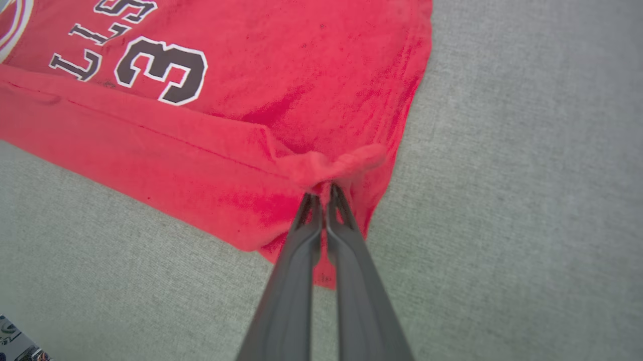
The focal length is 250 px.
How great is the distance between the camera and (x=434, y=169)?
14.3 centimetres

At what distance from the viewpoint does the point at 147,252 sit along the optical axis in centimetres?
15.8

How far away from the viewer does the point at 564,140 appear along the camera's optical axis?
0.139 meters

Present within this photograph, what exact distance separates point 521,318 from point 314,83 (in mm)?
177

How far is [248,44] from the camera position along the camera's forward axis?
17.1cm

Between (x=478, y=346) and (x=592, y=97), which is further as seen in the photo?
(x=592, y=97)

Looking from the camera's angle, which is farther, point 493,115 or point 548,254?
point 493,115

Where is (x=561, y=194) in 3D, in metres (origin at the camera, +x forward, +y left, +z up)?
(0.133, -0.136, -0.009)

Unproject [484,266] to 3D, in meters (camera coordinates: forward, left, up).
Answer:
(0.130, -0.088, -0.047)

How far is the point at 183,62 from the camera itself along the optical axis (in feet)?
0.587

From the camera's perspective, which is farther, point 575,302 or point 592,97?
point 592,97

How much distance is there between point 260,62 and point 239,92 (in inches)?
1.01

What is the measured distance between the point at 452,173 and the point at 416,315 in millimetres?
81

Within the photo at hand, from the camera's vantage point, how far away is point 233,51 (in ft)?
0.562

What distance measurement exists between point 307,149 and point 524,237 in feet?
0.431

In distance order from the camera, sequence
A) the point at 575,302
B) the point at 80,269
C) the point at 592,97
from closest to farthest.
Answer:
1. the point at 575,302
2. the point at 592,97
3. the point at 80,269

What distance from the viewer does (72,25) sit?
20.8cm

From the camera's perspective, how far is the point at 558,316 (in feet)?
0.398

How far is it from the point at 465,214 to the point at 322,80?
4.63 inches

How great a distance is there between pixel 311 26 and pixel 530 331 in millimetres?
224

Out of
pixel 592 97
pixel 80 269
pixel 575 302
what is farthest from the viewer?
pixel 80 269

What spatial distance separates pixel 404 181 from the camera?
143 millimetres

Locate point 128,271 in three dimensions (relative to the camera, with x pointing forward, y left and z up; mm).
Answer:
(159, 127, -62)
